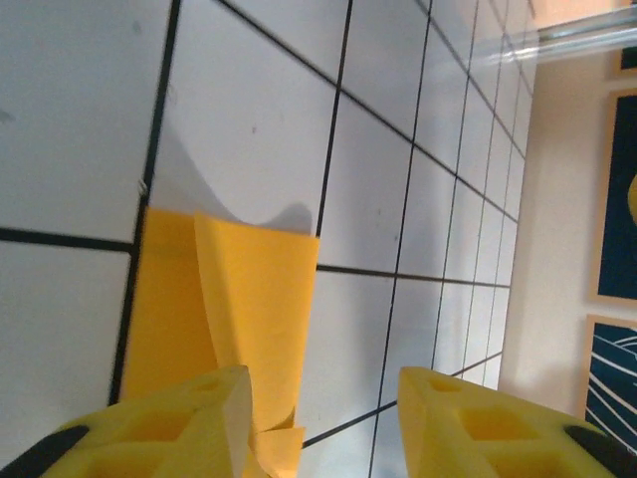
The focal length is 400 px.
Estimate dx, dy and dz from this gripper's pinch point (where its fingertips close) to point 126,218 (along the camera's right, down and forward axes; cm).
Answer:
(-6.5, -4.2, 3.8)

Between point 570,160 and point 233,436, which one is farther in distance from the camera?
point 570,160

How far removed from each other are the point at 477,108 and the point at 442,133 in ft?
0.325

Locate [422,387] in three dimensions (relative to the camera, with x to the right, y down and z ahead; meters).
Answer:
(0.021, 0.029, 0.078)

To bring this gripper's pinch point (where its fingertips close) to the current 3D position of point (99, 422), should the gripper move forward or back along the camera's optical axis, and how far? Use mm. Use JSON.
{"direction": "back", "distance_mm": 28}

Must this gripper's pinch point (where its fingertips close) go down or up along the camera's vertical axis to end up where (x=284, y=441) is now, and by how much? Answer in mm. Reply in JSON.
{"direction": "down", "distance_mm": 69}

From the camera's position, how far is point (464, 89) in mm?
373

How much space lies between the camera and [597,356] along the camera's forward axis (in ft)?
1.898

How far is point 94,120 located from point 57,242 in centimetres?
3.9

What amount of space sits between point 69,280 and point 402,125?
9.11 inches

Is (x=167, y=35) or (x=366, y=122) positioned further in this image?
(x=366, y=122)

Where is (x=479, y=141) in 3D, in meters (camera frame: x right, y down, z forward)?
(0.175, -0.107, 0.422)

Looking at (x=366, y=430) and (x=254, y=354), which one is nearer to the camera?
(x=254, y=354)

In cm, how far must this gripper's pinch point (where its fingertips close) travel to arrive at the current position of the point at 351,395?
17.8

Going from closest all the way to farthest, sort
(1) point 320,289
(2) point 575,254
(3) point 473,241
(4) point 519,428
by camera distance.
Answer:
(4) point 519,428, (1) point 320,289, (3) point 473,241, (2) point 575,254

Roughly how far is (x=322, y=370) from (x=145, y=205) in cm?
14.2

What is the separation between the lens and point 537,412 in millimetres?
68

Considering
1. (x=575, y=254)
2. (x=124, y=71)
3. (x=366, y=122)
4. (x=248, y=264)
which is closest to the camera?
(x=124, y=71)

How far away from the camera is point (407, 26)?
0.899 feet

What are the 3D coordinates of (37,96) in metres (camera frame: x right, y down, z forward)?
(-0.078, -0.041, 0.109)

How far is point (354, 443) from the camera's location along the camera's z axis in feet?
0.871

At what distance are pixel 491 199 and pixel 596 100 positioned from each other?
0.323m

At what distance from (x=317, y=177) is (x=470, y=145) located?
0.255 meters

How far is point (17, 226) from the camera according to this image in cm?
10.8

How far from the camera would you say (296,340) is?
206mm

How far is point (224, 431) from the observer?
0.072m

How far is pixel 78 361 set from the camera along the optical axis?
0.404 ft
